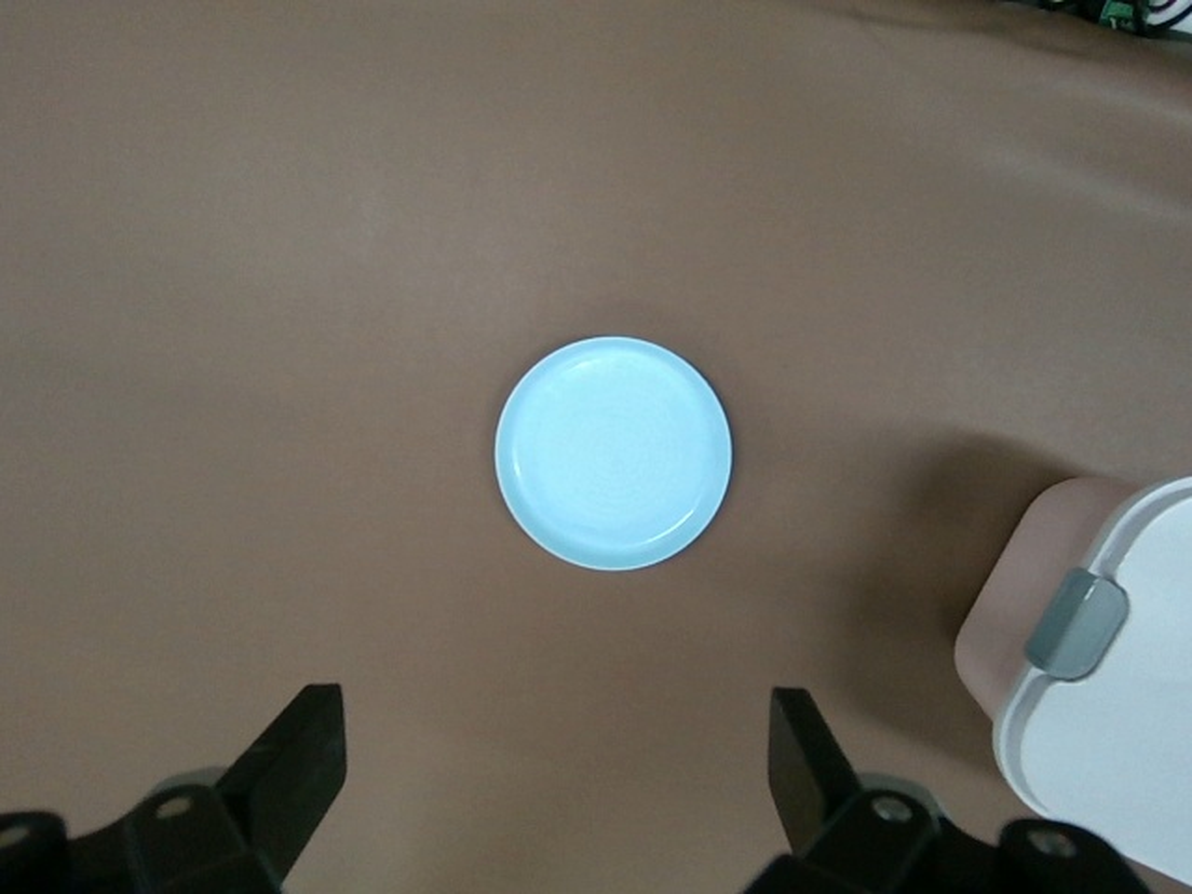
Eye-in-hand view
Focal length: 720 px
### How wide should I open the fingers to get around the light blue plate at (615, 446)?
The light blue plate at (615, 446): about 7 inches.

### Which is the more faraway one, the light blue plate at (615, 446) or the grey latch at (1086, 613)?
It would be the light blue plate.

